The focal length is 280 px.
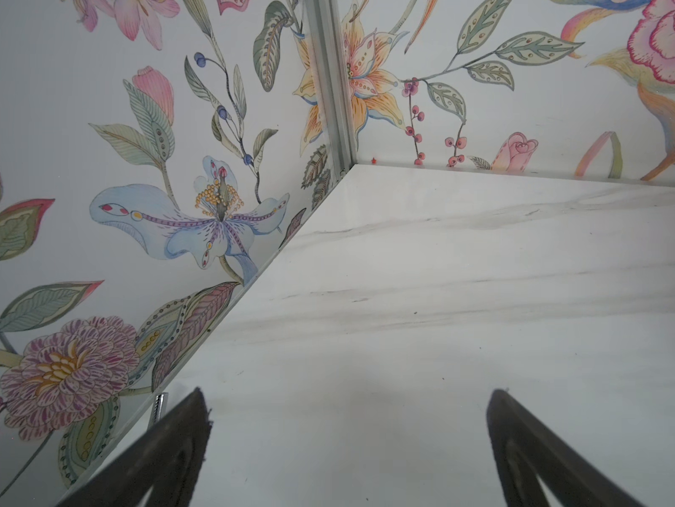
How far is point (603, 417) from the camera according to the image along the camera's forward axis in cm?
17.3

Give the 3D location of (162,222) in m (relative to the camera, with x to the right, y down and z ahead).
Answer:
(-0.171, -0.028, 0.284)

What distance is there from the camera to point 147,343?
0.292 m

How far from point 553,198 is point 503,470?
1.147ft

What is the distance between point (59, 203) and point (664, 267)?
49.8 centimetres

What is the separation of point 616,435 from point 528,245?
0.545 feet

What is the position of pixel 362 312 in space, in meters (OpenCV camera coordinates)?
(0.024, 0.051, 0.263)

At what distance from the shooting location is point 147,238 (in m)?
0.275

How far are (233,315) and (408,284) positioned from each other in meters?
0.177

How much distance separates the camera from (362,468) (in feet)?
0.587

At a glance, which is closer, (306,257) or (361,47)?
(306,257)

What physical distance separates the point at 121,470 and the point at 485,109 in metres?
0.483

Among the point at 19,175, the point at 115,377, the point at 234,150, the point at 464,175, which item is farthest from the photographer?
the point at 464,175

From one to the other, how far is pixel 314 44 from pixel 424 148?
22.5cm

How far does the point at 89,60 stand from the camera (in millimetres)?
217

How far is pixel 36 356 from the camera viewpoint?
0.728 ft

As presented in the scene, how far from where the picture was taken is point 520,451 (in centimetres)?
7.7

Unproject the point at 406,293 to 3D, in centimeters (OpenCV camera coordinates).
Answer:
(6.6, 3.5, 27.0)

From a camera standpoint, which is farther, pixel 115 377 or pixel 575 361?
pixel 115 377

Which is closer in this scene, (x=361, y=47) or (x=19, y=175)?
(x=19, y=175)

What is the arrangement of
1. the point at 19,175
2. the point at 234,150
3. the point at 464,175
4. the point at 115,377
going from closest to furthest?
1. the point at 19,175
2. the point at 115,377
3. the point at 234,150
4. the point at 464,175

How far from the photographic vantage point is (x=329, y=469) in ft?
0.597

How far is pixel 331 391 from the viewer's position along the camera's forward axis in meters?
0.217
